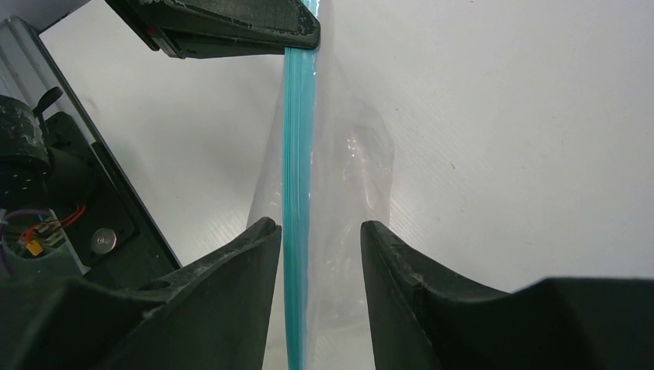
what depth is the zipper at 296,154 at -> 15.2 cm
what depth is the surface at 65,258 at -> 37.7 cm
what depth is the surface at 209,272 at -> 8.2 cm
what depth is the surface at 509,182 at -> 35.7 cm
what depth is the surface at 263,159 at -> 38.9 cm
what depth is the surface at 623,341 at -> 3.0 cm
